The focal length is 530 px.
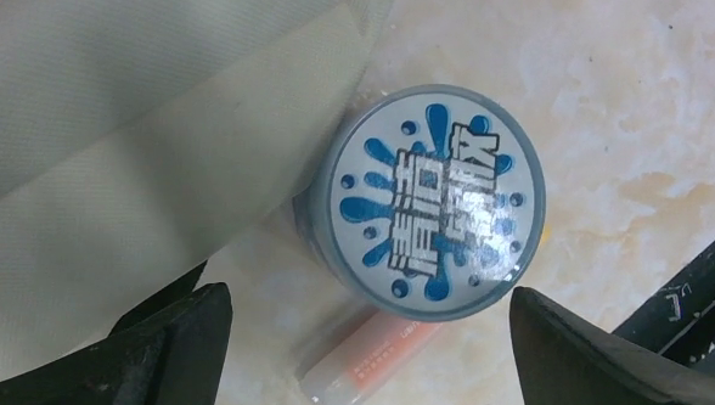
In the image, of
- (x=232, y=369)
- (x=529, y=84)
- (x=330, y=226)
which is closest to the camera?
(x=330, y=226)

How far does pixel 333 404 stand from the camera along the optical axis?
0.194 m

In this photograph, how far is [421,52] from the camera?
0.699 feet

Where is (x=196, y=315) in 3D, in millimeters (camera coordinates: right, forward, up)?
(-37, 120, -26)

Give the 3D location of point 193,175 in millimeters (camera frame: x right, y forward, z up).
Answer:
(-39, 127, 6)

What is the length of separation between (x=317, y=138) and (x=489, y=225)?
52 millimetres

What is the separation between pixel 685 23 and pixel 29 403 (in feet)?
0.920

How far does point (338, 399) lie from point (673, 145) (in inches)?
7.41

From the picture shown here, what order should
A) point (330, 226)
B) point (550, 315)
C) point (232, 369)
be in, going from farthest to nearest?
point (232, 369) > point (330, 226) > point (550, 315)

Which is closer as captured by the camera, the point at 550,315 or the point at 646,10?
the point at 550,315

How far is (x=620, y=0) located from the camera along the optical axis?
9.16 inches

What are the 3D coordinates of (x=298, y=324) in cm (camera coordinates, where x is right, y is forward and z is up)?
(-2.3, 20.3, -4.8)

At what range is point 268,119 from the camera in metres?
0.130

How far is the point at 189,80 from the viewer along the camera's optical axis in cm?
11.7

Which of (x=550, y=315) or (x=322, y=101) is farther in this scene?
(x=322, y=101)

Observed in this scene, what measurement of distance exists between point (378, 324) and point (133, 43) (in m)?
0.136

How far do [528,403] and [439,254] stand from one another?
0.143 ft

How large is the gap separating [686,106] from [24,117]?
25.8 cm

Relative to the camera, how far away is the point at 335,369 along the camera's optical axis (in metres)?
0.200

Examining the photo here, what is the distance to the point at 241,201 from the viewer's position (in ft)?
0.447

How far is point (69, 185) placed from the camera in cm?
11.3

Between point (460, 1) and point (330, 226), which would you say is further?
point (460, 1)

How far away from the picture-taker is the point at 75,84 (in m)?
0.105
